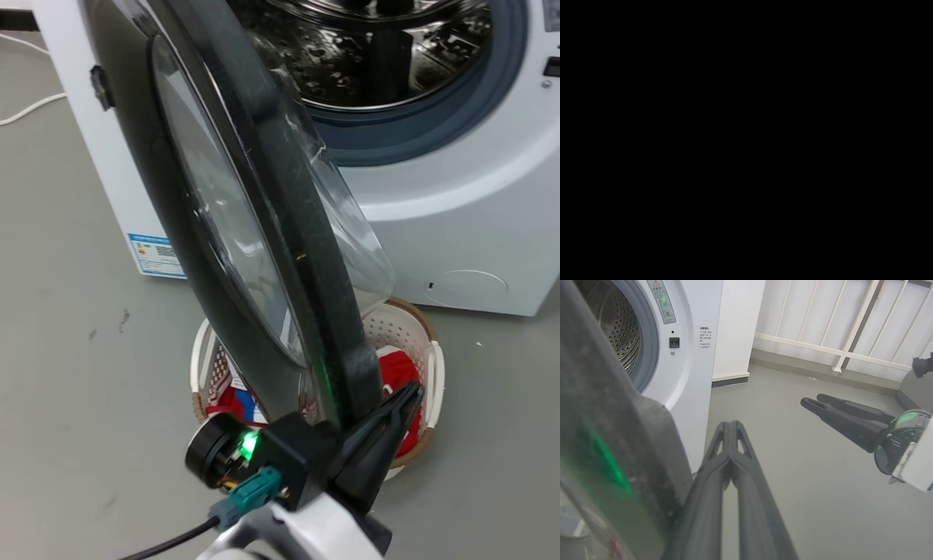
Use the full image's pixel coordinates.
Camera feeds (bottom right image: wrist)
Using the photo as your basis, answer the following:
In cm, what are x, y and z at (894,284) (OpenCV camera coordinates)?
(109.8, -100.8, 145.3)

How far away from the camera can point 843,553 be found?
0.617m

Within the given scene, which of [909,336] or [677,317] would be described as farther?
[909,336]

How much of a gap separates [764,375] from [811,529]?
1.182 metres

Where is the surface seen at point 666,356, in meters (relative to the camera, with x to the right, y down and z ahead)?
(-0.174, -0.140, 0.432)

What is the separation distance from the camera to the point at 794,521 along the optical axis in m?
0.672

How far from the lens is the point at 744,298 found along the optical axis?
3.604ft

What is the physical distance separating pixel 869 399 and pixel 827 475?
1.073 m

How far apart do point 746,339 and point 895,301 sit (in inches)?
48.62

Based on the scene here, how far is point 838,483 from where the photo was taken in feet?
2.752

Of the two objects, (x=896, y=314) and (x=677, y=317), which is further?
(x=896, y=314)

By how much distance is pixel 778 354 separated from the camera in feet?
6.405

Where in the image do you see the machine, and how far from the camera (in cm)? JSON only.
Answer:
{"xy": [691, 319], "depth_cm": 40.4}

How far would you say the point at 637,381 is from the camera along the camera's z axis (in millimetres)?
418

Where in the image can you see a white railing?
[858, 320]

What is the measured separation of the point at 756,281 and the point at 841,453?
101.5cm

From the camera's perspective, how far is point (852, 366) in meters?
1.877

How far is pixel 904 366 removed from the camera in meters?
1.731

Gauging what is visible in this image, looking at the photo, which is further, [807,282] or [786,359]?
[786,359]
